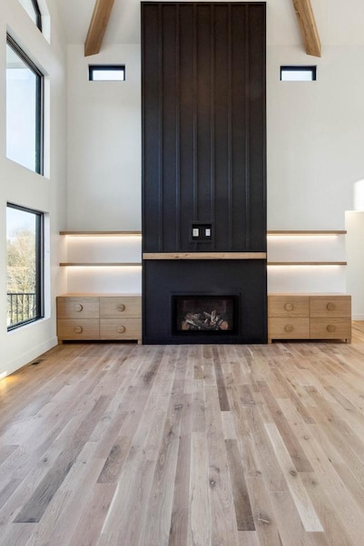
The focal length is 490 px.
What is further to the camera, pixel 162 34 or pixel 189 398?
pixel 162 34

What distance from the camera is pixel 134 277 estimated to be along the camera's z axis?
6704 mm

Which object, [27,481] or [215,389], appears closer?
[27,481]

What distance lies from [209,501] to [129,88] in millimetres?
5761

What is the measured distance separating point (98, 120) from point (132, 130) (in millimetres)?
493

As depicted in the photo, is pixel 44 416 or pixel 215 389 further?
pixel 215 389

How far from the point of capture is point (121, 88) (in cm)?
670

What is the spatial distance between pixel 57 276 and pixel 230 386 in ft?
9.87

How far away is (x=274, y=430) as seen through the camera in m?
3.12

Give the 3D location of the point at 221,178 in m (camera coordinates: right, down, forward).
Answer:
(0.49, -1.18, 6.05)

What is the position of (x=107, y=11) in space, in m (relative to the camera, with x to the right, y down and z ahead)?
(-0.95, -3.33, 6.14)

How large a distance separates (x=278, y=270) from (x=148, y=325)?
6.25 feet

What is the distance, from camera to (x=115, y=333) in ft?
20.4

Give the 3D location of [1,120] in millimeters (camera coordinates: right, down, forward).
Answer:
(-1611, -1371, 4413)

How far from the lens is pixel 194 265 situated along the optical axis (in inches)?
244

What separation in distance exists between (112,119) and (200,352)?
11.2 feet

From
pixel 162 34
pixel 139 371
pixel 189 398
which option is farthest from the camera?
pixel 162 34

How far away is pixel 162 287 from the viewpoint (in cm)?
619

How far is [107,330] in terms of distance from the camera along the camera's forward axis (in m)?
6.23

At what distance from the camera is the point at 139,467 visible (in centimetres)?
262

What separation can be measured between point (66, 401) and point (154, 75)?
13.4 feet

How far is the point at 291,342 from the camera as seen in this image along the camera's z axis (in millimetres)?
6234

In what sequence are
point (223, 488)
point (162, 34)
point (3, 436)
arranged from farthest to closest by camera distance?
point (162, 34) → point (3, 436) → point (223, 488)
